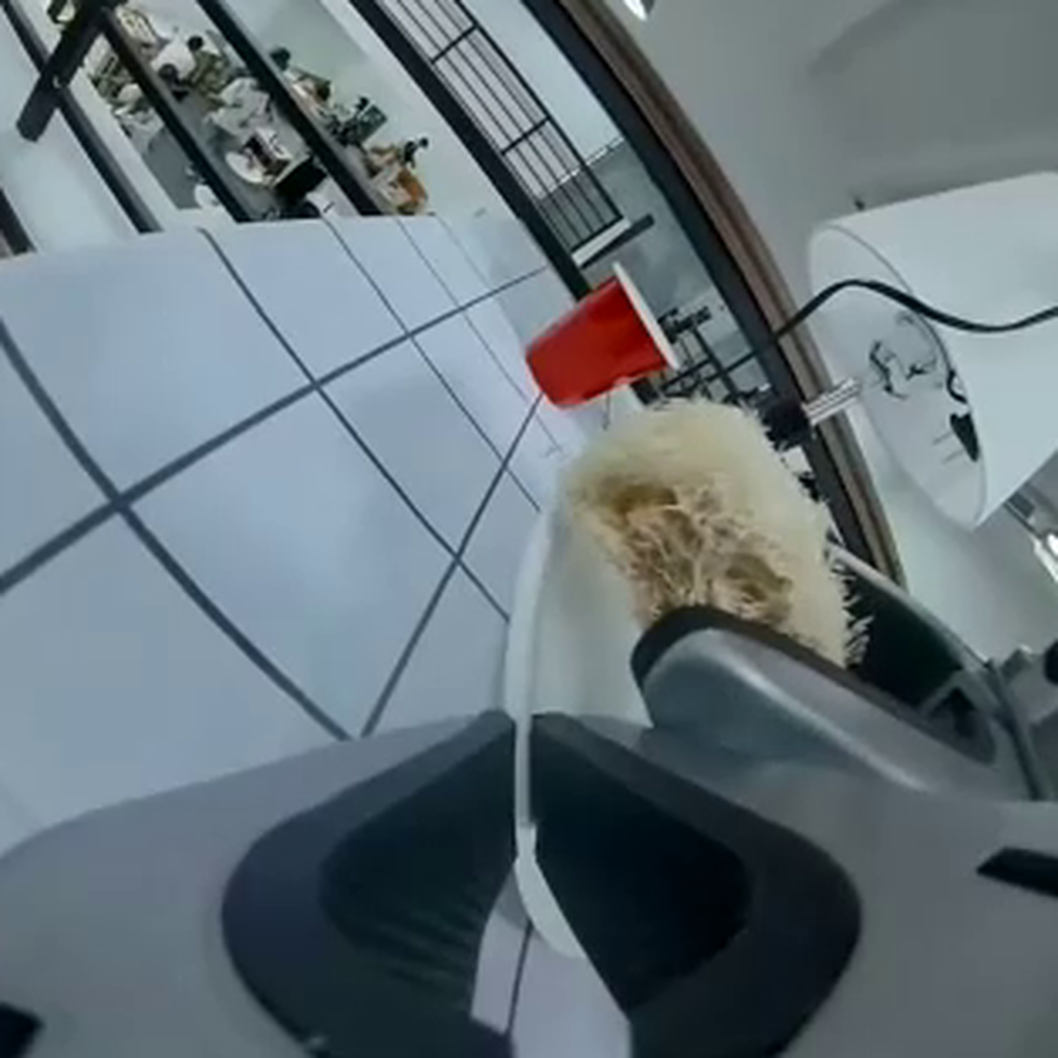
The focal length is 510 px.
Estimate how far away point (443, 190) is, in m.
4.53
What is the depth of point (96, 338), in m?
0.09
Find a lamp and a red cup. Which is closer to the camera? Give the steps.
Lamp: at (972, 409), depth: about 19.6 cm
Red cup: at (604, 341), depth: about 28.6 cm
Depths: 19.6 < 28.6
Answer: lamp
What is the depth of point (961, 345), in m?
0.19
